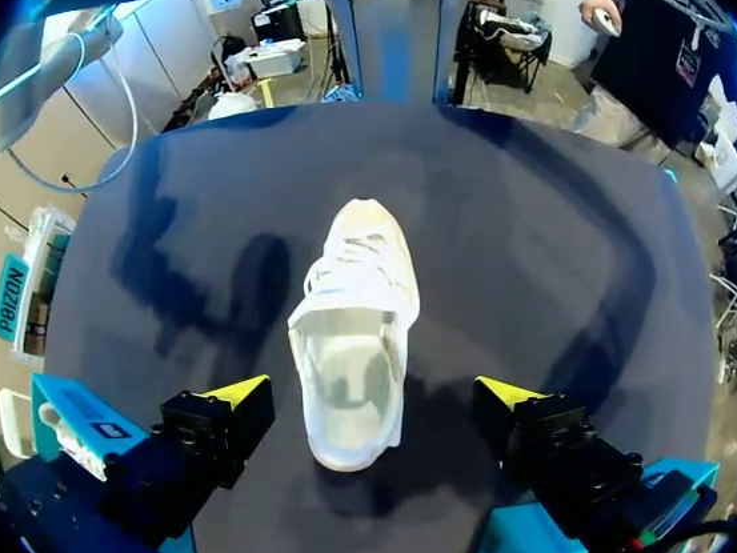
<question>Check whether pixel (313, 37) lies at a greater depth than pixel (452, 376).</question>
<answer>Yes</answer>
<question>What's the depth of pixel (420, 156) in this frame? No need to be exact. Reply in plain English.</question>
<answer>Estimated at 16 inches.</answer>
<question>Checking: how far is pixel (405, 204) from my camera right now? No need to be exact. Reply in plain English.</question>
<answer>15 inches or so.</answer>
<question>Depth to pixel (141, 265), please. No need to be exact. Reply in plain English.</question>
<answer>Its depth is about 15 inches.</answer>
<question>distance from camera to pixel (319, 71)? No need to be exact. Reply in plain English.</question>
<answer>71 inches from the camera.</answer>
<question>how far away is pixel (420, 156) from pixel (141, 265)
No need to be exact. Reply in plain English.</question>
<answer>roughly 20 inches</answer>
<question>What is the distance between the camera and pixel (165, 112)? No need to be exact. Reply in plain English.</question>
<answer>It's 63 inches away.</answer>
